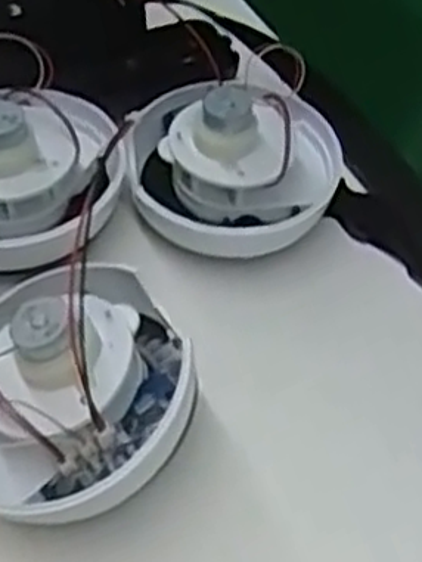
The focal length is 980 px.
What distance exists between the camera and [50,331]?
0.374 meters

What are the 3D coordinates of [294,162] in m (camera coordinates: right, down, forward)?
(0.040, -0.056, 0.468)

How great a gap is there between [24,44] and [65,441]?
18.9cm

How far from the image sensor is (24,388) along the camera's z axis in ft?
1.274

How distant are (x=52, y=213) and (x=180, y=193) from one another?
62 millimetres

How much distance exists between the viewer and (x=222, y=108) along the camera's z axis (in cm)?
45.0

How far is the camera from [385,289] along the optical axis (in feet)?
1.607

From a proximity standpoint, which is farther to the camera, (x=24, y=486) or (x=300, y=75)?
(x=300, y=75)

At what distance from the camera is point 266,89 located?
1.641 feet

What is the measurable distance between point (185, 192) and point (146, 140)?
0.145ft

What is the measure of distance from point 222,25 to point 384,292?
17.6 centimetres

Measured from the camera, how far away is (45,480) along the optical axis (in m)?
0.385

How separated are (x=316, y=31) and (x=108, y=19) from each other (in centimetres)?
31.1

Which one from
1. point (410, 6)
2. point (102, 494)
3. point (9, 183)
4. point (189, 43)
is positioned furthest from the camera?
point (410, 6)

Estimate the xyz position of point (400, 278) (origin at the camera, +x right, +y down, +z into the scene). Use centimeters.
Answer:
(9.4, -0.1, 48.6)

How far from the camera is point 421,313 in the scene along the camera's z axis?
0.481 meters

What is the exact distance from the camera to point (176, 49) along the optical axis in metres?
0.561

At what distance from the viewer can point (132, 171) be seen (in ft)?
1.582

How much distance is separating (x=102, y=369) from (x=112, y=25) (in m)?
0.241

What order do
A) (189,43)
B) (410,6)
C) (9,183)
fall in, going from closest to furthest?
(9,183) < (189,43) < (410,6)

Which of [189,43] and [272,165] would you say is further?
[189,43]

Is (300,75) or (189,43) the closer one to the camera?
(300,75)

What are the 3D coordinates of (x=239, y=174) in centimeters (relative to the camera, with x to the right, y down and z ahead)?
(1.3, -4.9, 45.4)
